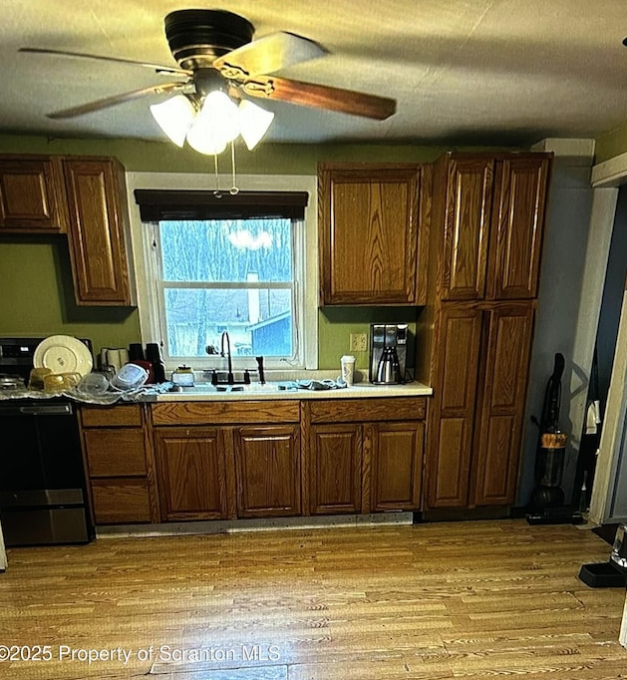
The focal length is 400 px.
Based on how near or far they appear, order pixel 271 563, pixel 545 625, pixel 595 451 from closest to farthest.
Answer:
pixel 545 625, pixel 271 563, pixel 595 451

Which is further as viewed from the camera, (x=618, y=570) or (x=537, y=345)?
(x=537, y=345)

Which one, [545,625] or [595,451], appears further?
[595,451]

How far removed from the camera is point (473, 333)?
7.83 feet

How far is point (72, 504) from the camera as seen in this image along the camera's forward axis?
2389 millimetres

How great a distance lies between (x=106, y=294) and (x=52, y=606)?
65.6 inches

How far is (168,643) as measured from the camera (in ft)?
5.71

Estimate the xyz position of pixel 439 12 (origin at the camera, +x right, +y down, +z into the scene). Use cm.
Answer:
(40, -104, 127)

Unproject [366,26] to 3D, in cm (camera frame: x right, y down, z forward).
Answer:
(18, -106, 134)

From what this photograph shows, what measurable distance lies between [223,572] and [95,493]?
0.93 m

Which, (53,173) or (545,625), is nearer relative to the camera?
(545,625)

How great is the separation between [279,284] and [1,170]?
1.73 m

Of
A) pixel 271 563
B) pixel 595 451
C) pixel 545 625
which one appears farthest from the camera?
pixel 595 451

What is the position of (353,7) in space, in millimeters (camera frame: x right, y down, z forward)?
(124, -1040, 1242)

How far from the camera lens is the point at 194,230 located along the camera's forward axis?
2682 mm

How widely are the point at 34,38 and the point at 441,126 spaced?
6.45 ft

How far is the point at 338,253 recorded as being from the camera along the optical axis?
8.12 feet

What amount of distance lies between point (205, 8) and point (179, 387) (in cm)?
195

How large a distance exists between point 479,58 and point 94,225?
2.16 metres

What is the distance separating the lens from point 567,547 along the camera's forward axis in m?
2.39

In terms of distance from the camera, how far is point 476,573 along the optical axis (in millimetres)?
2181

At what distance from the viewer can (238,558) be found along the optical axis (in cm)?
231

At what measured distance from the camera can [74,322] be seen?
268cm
